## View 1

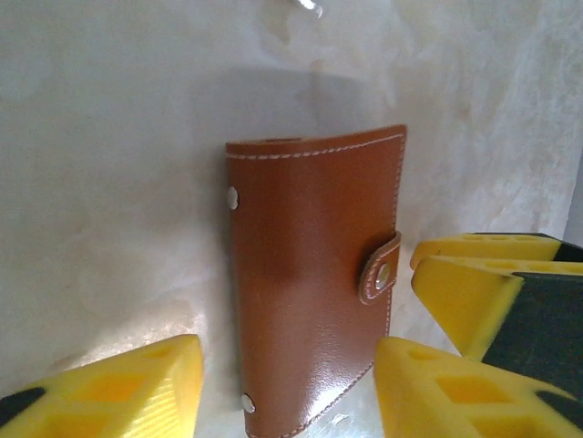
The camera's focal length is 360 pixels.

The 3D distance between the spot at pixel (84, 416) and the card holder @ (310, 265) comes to 6.9 cm.
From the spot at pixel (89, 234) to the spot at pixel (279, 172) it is 5.1 cm.
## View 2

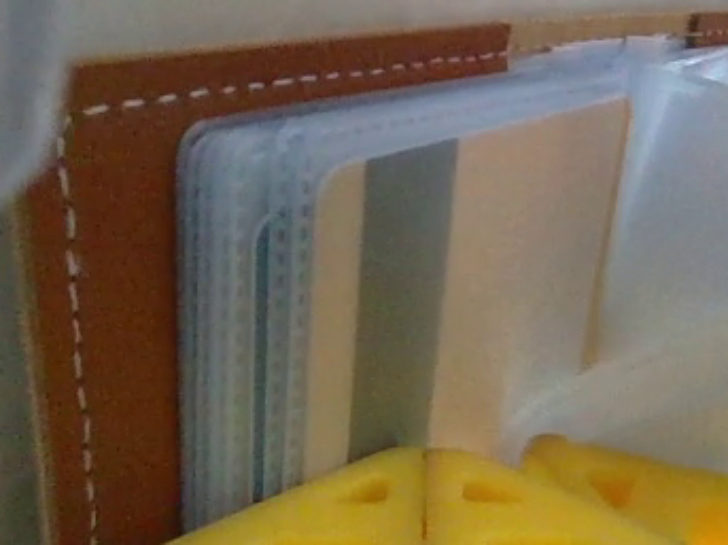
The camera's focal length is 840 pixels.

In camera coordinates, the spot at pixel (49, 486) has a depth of 7.5 cm.
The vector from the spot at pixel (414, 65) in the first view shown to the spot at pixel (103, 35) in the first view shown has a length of 14.1 cm.
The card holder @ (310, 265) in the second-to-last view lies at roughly 11.0 cm from the camera.
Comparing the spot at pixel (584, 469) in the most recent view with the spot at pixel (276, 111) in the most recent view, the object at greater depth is the spot at pixel (584, 469) in the most recent view.
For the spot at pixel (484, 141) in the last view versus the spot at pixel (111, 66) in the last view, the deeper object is the spot at pixel (484, 141) in the last view.
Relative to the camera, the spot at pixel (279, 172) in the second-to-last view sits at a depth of 9.7 cm.
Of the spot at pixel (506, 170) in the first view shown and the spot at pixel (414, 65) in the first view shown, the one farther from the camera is the spot at pixel (506, 170) in the first view shown.
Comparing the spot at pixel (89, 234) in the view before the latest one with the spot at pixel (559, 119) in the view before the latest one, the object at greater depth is the spot at pixel (559, 119) in the view before the latest one.
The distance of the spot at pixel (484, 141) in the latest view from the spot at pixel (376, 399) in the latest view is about 2.9 cm.
